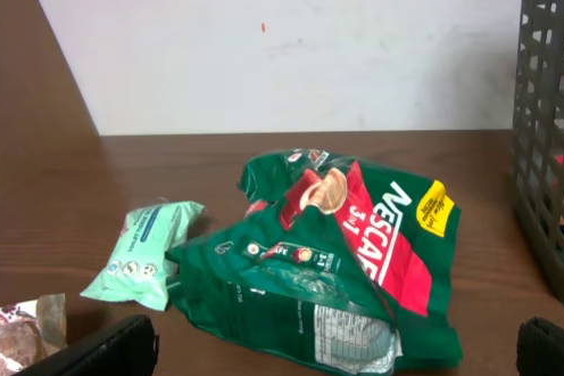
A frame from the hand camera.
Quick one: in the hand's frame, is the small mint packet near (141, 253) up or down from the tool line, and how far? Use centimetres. Move the gripper 11.3 centimetres down.
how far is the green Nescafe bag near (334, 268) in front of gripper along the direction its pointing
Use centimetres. 12.6 centimetres forward.
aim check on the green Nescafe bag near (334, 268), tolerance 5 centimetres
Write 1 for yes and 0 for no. 0
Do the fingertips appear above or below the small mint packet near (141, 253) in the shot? In the shot, the fingertips are below the small mint packet near (141, 253).
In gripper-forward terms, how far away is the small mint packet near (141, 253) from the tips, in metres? Approximately 0.209 metres.
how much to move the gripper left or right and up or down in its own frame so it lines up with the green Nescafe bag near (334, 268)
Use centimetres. You'd move 0.1 centimetres left and 6.9 centimetres down.
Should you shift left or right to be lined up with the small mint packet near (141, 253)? Easy: left.
